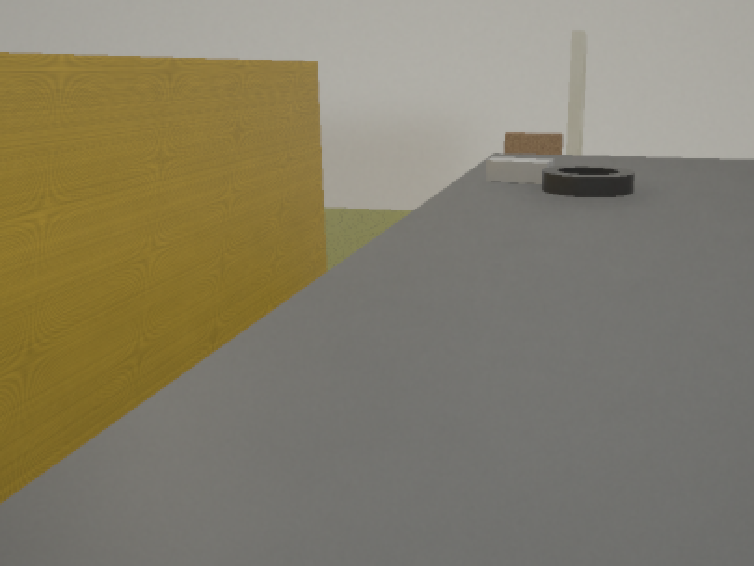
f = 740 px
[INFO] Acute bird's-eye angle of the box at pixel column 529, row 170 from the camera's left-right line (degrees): 25
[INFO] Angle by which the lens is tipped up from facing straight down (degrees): 74
